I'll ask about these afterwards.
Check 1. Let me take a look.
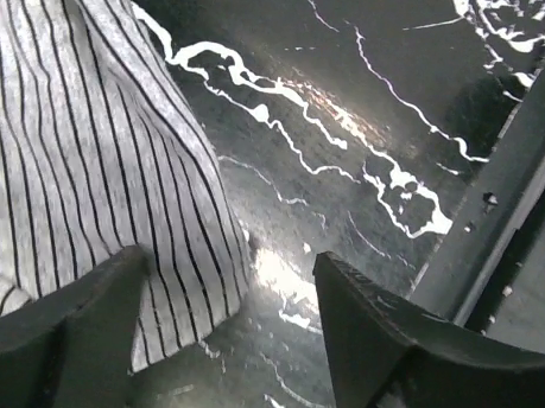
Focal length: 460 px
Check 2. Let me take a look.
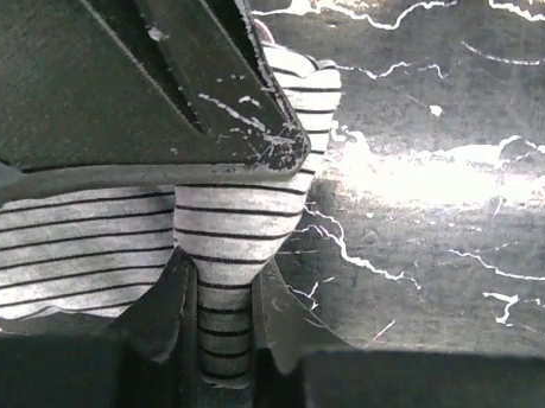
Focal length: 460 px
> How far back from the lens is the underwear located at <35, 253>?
15.7 cm
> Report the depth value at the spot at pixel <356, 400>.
4.4 cm
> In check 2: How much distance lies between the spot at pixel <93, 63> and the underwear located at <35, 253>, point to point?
10.6 cm
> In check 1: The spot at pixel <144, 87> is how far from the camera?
13.1 cm
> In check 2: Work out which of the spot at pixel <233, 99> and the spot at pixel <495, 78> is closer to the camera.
the spot at pixel <233, 99>
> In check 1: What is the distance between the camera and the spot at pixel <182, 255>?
15.4 cm
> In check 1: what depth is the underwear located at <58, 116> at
14.7 cm
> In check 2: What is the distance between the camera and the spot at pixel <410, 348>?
16.1 cm
